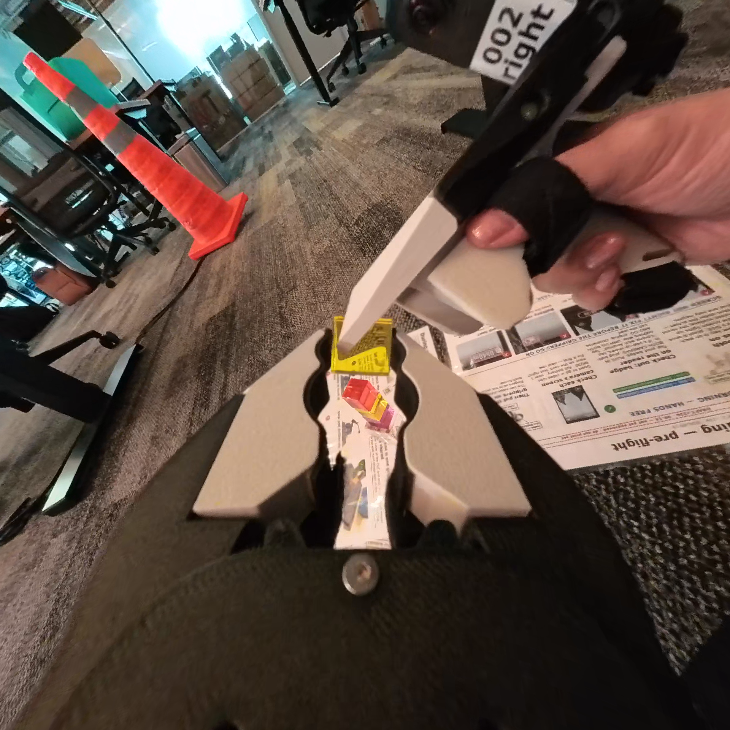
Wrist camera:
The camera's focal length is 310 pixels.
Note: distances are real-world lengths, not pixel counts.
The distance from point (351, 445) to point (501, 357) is 22.7 cm.
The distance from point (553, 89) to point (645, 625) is 13.4 cm.
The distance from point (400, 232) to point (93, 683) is 12.8 cm.
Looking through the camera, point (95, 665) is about 4.3 cm away.
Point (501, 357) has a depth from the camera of 38.4 cm.
